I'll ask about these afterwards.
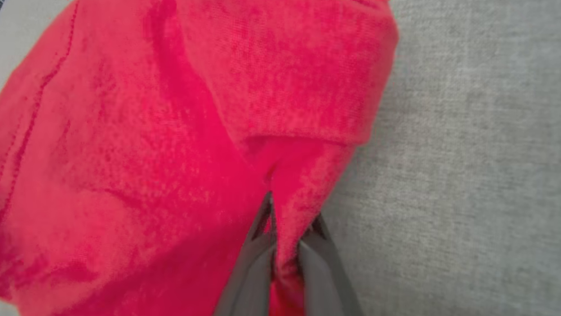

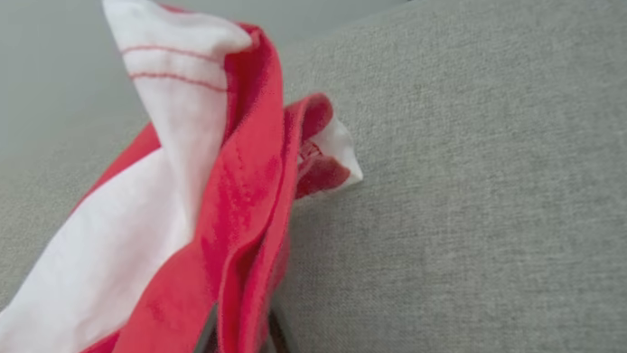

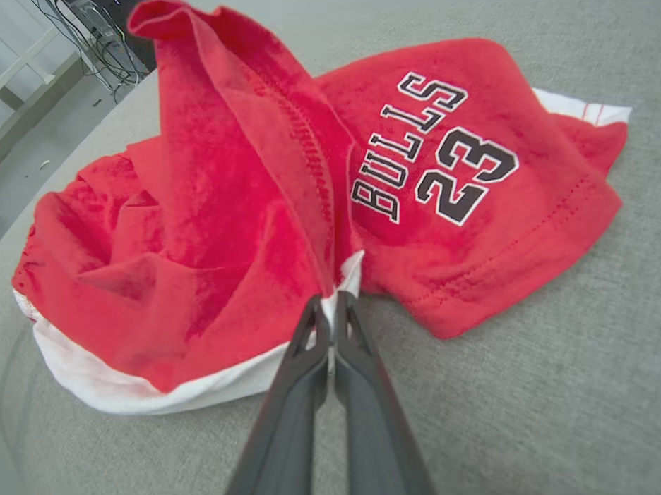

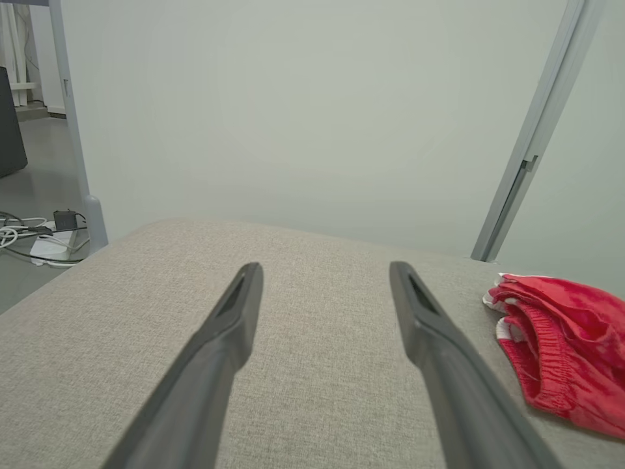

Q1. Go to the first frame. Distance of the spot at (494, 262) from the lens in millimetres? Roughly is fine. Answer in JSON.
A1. {"answer_mm": 84}

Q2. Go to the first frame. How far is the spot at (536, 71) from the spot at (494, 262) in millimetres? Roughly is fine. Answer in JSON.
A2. {"answer_mm": 65}

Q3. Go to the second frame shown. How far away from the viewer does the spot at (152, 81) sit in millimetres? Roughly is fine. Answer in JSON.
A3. {"answer_mm": 97}

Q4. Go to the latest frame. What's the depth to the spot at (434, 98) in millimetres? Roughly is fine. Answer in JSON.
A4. {"answer_mm": 624}

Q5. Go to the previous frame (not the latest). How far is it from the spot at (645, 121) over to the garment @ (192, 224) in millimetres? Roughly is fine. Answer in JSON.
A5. {"answer_mm": 205}

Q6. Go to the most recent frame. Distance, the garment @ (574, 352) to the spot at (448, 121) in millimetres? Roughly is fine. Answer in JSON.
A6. {"answer_mm": 532}

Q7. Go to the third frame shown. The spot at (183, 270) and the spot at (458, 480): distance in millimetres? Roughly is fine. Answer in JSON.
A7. {"answer_mm": 118}

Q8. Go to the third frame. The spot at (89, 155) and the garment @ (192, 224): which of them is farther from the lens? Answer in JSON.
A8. {"answer": "spot at (89, 155)"}

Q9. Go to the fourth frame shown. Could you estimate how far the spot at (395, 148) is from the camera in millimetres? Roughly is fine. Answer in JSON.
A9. {"answer_mm": 678}

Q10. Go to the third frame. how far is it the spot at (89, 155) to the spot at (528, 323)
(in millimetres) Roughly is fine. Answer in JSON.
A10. {"answer_mm": 474}

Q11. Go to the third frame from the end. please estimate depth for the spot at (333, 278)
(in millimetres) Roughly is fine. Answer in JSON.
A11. {"answer_mm": 154}

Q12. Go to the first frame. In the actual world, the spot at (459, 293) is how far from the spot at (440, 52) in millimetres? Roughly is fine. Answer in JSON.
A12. {"answer_mm": 85}

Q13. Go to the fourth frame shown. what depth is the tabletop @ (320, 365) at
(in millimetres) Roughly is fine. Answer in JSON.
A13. {"answer_mm": 257}

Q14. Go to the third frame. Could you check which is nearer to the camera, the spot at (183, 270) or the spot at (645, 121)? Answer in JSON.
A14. {"answer": "spot at (183, 270)"}

